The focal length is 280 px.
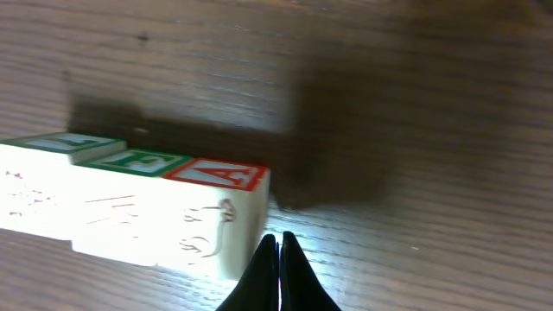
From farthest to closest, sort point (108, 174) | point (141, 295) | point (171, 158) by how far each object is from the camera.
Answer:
point (141, 295), point (171, 158), point (108, 174)

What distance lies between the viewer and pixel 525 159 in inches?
3.74

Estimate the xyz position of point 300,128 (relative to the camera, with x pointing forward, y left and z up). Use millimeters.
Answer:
(104, -10, 10)

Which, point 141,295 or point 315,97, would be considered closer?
point 315,97

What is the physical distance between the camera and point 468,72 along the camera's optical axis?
3.64 inches

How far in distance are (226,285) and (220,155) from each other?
0.193 feet

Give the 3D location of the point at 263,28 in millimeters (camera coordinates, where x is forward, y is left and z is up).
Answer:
(99, 4, 45)

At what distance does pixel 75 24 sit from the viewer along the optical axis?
0.359 feet

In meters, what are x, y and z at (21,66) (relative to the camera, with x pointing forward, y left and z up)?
(0.117, 0.106, 0.037)

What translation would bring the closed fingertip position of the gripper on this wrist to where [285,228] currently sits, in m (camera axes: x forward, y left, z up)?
(0.018, -0.005, 0.005)

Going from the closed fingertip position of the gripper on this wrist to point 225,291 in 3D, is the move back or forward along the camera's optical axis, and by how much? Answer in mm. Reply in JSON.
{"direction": "forward", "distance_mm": 29}

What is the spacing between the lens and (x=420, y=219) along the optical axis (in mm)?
104

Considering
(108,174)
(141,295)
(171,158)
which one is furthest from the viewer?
(141,295)

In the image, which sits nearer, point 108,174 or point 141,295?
point 108,174

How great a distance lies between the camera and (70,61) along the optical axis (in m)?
0.113

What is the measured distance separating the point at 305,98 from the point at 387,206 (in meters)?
0.051

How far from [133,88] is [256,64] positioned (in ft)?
0.166

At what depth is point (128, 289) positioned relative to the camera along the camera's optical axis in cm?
13.2

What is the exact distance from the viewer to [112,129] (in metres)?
0.116

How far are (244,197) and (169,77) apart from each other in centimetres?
5.9

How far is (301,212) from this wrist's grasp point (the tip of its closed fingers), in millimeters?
23

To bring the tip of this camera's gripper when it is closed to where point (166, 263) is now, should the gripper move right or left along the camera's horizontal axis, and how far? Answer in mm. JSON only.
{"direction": "left", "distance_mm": 34}

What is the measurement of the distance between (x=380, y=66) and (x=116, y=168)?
0.308 ft

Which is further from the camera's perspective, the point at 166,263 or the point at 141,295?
the point at 141,295

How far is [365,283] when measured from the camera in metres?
0.113

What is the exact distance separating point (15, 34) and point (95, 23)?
37 mm

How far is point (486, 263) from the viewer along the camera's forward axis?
10.4 centimetres
